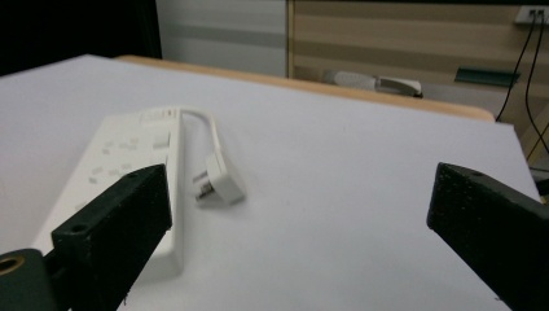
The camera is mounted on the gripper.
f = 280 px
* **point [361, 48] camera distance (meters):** 1.397
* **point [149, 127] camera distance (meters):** 0.295
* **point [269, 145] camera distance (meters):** 0.308
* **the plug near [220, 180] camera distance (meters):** 0.213
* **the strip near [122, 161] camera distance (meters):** 0.244
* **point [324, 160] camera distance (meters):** 0.284
